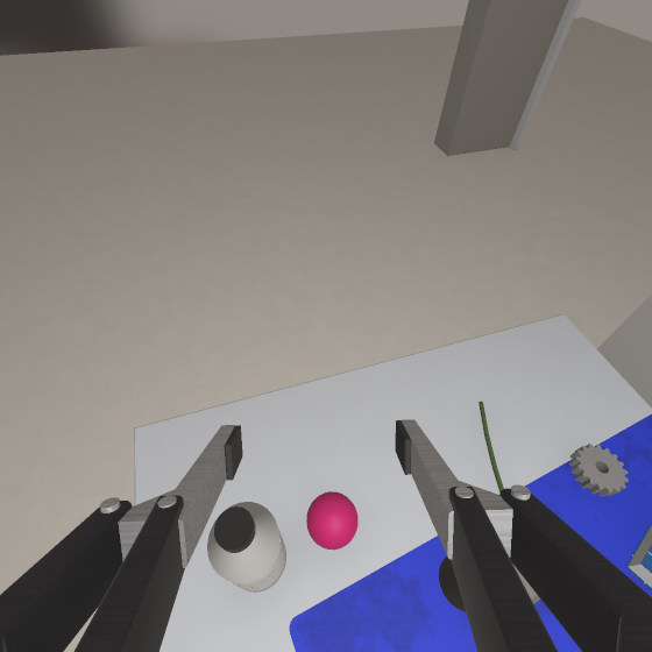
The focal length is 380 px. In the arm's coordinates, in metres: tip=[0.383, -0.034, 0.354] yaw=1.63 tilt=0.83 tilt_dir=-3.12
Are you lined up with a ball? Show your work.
Ball: at (332, 521)
Spot straight below the gripper: (316, 557)
Gap right in the image ≈ 0.016 m
Gap up in the image ≈ 0.024 m
Image right, in the arm's axes = (cos(yaw), sin(yaw)) = (cos(1.63), sin(1.63)) = (-0.059, 0.998)
Image up, in the arm's axes = (-sin(yaw), cos(yaw)) = (-0.998, -0.059)
Move = gap right × image right + gap up × image up = 0.016 × (-0.059, 0.998) + 0.024 × (-0.998, -0.059) = (-0.025, 0.015) m
Target = tip + move = (0.383, -0.034) + (-0.025, 0.015) = (0.358, -0.019) m
Length of the move = √((-0.025)² + 0.015²) = 0.029 m
Lined up (within 0.02 m)? 0.029 ≥ 0.02, so no
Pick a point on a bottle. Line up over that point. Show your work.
Bottle: at (246, 552)
Spot straight below the gripper: (316, 557)
Gap right in the image ≈ -0.056 m
Gap up in the image ≈ -0.013 m
Image right, in the arm's axes = (cos(yaw), sin(yaw)) = (cos(1.63), sin(1.63)) = (-0.059, 0.998)
Image up, in the arm's axes = (-sin(yaw), cos(yaw)) = (-0.998, -0.059)
Move = gap right × image right + gap up × image up = -0.056 × (-0.059, 0.998) + (-0.013) × (-0.998, -0.059) = (0.016, -0.055) m
Target = tip + move = (0.383, -0.034) + (0.016, -0.055) = (0.399, -0.089) m
Length of the move = √(0.016² + (-0.055)²) = 0.057 m
Lined up before moving (within 0.02 m)? 0.057 ≥ 0.02, so no
